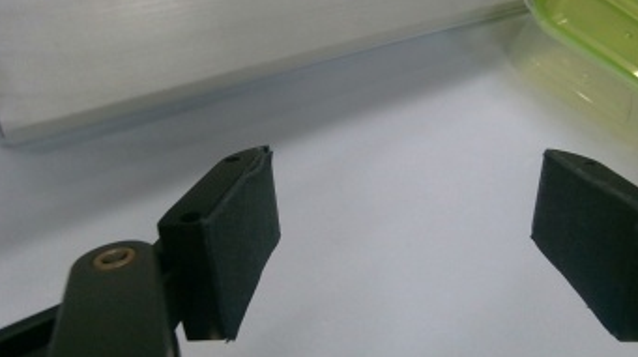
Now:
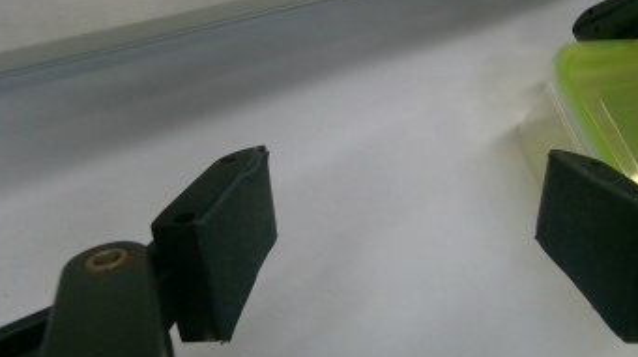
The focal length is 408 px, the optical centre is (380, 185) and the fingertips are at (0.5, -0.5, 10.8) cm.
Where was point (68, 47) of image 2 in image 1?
[111, 110]
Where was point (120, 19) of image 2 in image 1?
[154, 85]
